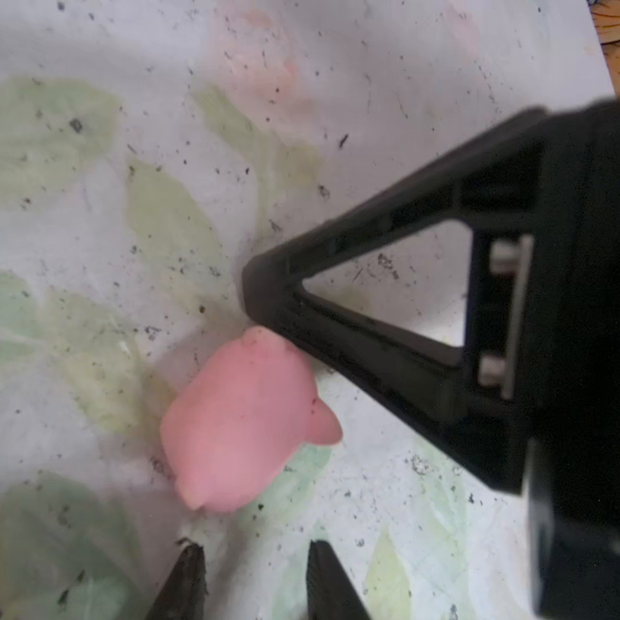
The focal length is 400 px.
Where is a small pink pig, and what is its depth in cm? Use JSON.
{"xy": [239, 423], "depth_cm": 10.4}
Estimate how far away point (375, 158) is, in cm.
17.2
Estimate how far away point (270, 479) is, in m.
0.11
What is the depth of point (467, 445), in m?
0.08
